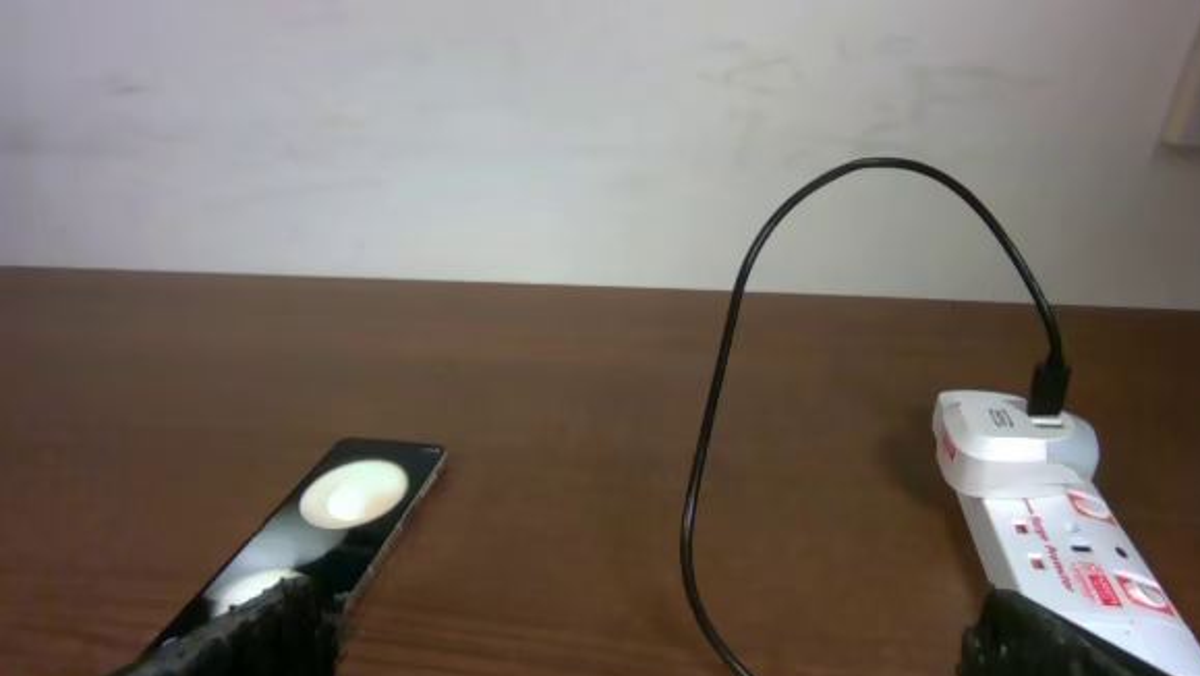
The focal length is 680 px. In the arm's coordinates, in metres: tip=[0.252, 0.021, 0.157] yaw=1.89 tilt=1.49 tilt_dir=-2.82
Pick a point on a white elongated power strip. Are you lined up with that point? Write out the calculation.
White elongated power strip: at (1058, 550)
Spot straight below the gripper: below the picture
Offset right in the picture ≈ 0.181 m
Offset up in the picture ≈ 0.163 m
Picture right, in the arm's axes = (cos(yaw), sin(yaw)) = (cos(1.89), sin(1.89)) = (-0.314, 0.949)
Picture up, in the arm's axes = (-sin(yaw), cos(yaw)) = (-0.949, -0.314)
Move = offset right * picture right + offset up * picture up = 0.181 * (-0.314, 0.949) + 0.163 * (-0.949, -0.314) = (-0.212, 0.121) m
Target = tip + move = (0.252, 0.021) + (-0.212, 0.121) = (0.040, 0.142) m
Length of the move = sqrt((-0.212)^2 + 0.121^2) = 0.244 m
Lined up (within 0.02 m)? 0.244 >= 0.02, so no
